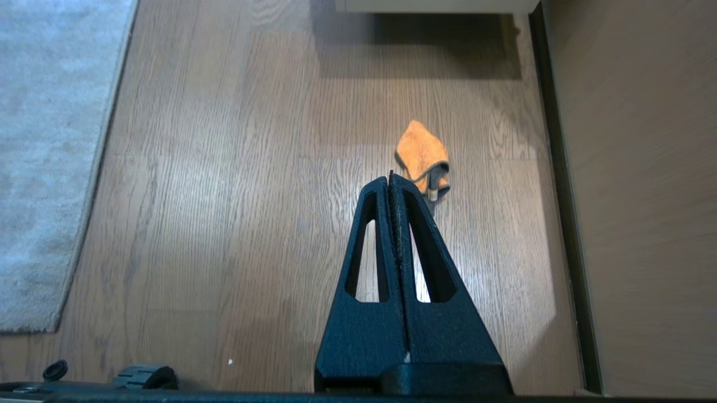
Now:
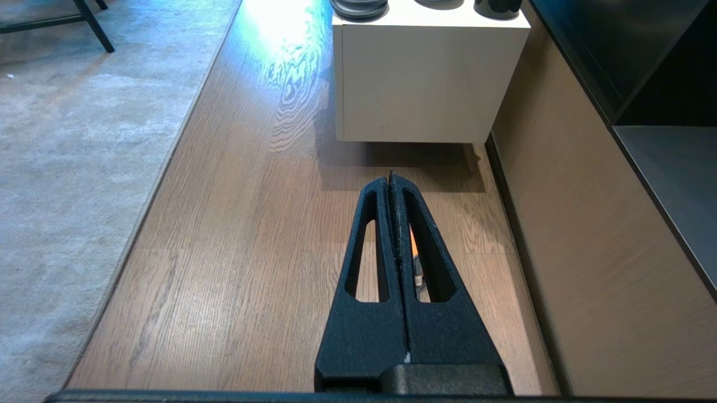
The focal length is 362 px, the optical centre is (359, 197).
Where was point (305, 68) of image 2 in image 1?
out of view
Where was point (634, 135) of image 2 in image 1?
out of view
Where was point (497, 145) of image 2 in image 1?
[546, 16]
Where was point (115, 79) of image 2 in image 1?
out of view
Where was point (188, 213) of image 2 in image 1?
[162, 110]
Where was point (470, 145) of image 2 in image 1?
[510, 15]
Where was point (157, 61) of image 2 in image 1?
out of view
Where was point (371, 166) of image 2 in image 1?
[380, 44]
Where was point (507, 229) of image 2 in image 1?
[542, 129]
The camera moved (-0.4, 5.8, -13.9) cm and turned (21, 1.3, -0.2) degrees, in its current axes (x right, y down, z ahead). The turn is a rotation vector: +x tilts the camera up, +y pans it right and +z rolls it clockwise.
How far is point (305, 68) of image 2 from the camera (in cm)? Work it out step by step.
Match in image 1: out of view, so can't triangulate
Depth by eye: about 130.0 cm
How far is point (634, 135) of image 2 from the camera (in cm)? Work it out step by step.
Match in image 1: out of view, so can't triangulate
Depth by eye: about 54.1 cm
